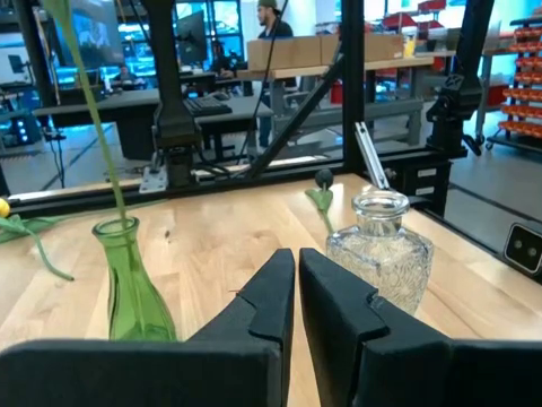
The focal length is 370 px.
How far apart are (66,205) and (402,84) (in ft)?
11.460

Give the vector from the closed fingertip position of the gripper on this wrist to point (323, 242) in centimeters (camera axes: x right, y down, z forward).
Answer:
(6.5, 3.4, 39.9)

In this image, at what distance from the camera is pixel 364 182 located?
73.5 centimetres

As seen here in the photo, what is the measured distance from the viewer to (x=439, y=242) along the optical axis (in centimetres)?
48.6

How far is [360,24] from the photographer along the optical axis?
2.239ft

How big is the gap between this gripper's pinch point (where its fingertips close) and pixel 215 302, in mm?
308

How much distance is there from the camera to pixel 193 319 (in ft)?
1.221

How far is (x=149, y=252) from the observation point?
512 millimetres

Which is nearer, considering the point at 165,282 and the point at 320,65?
the point at 165,282

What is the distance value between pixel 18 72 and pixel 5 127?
67.3 cm

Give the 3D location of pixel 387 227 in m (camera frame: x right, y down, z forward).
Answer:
(0.095, 0.020, 0.298)

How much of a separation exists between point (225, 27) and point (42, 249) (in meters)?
4.164

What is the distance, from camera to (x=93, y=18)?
148.9 centimetres

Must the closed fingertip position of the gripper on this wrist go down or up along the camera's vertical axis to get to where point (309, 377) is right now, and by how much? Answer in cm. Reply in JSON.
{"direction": "down", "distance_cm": 12.1}

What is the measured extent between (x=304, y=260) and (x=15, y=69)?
5.365 meters

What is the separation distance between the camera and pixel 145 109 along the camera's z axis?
1.293m

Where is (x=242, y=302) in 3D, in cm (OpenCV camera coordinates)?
(-0.6, 2.0, 7.2)

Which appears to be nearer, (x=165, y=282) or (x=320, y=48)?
(x=165, y=282)

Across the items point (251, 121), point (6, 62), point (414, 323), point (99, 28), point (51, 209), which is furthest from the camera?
point (6, 62)

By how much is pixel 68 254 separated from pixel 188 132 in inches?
11.52

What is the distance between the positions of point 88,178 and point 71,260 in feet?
9.795

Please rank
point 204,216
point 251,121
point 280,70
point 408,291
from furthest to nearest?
point 280,70 > point 251,121 > point 204,216 > point 408,291

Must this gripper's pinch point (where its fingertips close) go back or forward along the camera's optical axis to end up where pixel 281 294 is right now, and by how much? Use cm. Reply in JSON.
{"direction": "back", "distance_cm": 3.4}

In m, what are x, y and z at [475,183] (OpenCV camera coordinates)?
(1.943, -0.187, 3.488)

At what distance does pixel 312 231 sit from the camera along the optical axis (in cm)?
54.2

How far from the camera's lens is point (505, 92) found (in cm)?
421.7

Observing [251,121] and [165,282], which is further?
[251,121]
